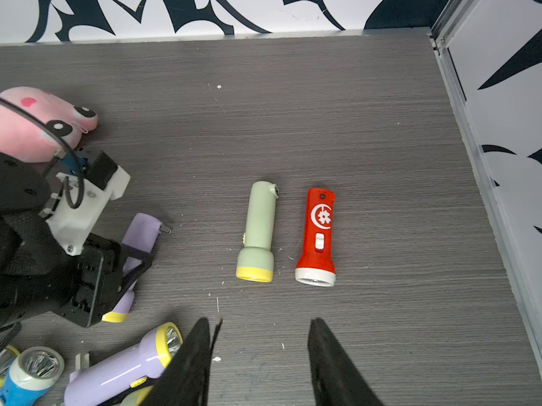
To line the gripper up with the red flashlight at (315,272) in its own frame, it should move 2 in right and 5 in down.
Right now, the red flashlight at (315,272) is 8 in from the gripper tips.
